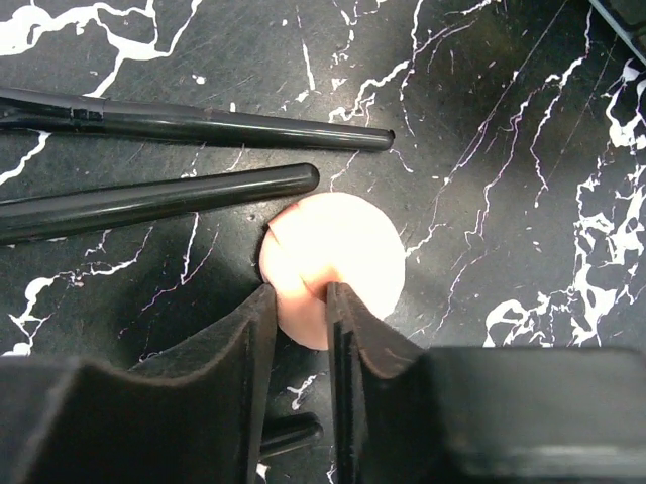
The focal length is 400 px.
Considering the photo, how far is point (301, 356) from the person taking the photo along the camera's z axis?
0.157m

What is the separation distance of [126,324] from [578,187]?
205 mm

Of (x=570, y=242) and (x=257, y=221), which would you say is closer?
(x=257, y=221)

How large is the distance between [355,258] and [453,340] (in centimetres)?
6.4

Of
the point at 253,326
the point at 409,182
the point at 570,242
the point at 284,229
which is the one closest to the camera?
the point at 253,326

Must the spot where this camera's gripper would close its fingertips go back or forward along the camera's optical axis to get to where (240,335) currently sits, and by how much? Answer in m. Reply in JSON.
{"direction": "back", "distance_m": 0.058}

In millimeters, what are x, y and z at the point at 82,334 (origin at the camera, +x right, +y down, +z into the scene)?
(-85, 31, 138)

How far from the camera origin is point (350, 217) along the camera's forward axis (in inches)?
5.89

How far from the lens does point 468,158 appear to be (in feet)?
0.564

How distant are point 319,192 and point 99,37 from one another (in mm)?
93

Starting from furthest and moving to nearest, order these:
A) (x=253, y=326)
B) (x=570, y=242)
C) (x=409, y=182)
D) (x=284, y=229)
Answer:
(x=570, y=242) > (x=409, y=182) > (x=284, y=229) > (x=253, y=326)

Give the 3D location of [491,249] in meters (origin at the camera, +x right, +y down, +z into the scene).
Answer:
(0.075, 0.002, 0.176)

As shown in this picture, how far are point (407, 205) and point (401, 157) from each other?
2.0 cm

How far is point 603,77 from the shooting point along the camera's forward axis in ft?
0.616

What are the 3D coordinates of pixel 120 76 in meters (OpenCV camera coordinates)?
(-0.071, -0.059, 0.137)

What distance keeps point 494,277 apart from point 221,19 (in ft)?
0.504

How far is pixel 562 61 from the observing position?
0.182 meters

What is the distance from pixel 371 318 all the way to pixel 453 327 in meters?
0.084

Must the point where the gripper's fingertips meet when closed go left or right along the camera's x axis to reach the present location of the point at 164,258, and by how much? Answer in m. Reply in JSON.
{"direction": "left", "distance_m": 0.050}

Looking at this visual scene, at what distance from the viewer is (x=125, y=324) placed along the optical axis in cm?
14.1

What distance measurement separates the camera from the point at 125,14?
13.7cm

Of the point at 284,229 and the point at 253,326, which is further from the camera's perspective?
the point at 284,229

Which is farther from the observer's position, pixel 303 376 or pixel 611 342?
pixel 611 342

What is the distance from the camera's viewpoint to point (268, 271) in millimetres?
145

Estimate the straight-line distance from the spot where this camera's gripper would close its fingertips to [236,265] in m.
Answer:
0.026

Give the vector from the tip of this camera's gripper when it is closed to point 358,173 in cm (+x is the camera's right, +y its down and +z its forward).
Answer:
(2.2, -4.6, 1.1)

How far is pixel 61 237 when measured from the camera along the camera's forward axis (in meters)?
0.129
